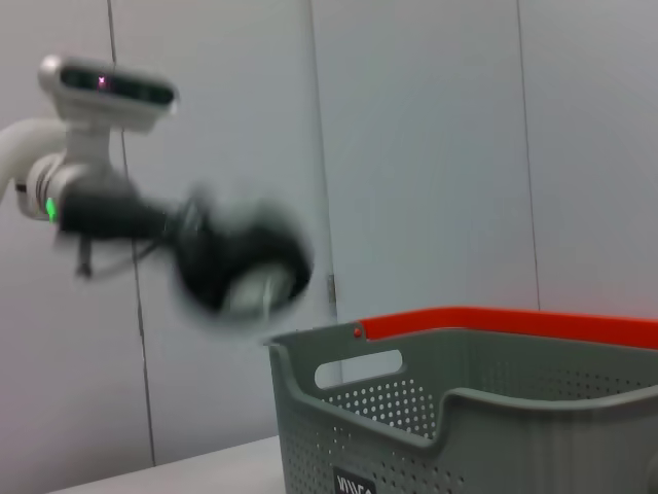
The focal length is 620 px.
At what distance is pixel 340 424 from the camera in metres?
0.463

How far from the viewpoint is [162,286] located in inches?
34.98

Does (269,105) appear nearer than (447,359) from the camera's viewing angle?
No

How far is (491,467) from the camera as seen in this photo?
343 millimetres

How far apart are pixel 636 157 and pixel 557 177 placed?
86mm

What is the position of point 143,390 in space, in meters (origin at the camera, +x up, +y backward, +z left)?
(-0.199, -0.884, 0.270)

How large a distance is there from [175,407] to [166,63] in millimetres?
488

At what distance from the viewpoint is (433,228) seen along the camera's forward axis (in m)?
0.790

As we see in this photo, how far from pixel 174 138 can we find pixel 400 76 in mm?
328

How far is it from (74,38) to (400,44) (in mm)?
427

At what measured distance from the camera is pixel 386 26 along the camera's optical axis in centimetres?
82.7

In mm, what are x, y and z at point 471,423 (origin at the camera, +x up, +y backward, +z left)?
(-96, -346, -75)

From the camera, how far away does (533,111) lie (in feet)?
2.124

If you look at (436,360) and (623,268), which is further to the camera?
(436,360)

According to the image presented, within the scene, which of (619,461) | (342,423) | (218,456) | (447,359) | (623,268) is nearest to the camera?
(619,461)

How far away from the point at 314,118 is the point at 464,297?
0.386 meters

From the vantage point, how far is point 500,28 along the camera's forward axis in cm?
67.2

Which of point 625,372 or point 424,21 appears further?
point 424,21

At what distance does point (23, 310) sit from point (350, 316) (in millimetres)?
453

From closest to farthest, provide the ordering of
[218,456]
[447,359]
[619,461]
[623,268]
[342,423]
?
[619,461] < [342,423] < [623,268] < [447,359] < [218,456]

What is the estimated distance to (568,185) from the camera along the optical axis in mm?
619

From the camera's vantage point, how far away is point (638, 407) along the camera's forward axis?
1.045 feet

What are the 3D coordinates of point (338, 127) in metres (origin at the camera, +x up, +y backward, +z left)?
(0.183, -0.933, -0.006)
